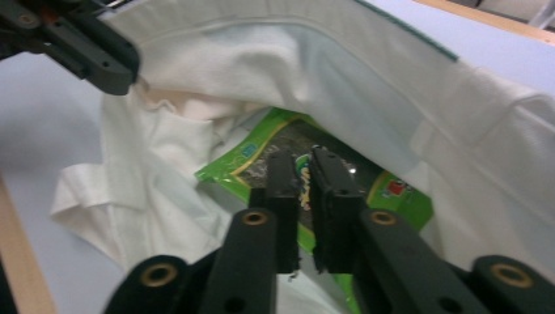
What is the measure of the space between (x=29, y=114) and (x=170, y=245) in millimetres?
292

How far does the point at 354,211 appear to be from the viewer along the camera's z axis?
7.5 centimetres

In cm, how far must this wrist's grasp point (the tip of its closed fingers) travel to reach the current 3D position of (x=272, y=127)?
13.9

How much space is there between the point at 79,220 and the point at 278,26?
0.205m

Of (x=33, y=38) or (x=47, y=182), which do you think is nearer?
(x=33, y=38)

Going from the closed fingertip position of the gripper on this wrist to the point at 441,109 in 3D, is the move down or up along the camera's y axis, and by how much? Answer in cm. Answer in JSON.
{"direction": "up", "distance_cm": 3.3}

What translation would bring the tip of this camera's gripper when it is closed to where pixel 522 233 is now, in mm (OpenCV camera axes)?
(101, 28, 14)

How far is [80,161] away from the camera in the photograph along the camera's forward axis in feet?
0.943

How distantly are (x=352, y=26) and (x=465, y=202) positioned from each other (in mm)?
122

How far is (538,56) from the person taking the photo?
0.973 feet

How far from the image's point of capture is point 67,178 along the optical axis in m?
0.149

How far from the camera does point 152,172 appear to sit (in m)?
0.202

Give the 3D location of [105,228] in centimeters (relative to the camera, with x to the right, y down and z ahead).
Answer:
(-13.5, 5.7, 22.3)

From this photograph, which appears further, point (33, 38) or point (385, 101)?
point (385, 101)

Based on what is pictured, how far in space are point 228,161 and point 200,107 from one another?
54 millimetres

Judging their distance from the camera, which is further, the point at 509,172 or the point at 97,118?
the point at 97,118

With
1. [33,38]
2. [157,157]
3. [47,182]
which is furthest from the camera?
[47,182]

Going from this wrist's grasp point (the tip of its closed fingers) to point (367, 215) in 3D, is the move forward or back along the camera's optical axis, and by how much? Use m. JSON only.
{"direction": "back", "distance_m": 0.040}

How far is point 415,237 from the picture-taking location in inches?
2.49

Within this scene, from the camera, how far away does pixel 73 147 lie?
299mm

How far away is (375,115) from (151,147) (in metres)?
0.173

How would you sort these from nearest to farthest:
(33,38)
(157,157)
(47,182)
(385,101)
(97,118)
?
(33,38) < (385,101) < (157,157) < (47,182) < (97,118)

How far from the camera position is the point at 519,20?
4.307 ft

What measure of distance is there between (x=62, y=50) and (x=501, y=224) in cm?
23.3

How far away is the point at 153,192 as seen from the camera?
7.51 inches

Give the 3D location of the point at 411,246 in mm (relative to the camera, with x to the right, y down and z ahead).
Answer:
(29, 19, 60)

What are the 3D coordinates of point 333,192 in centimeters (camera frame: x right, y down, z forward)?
(1.5, 1.0, 7.6)
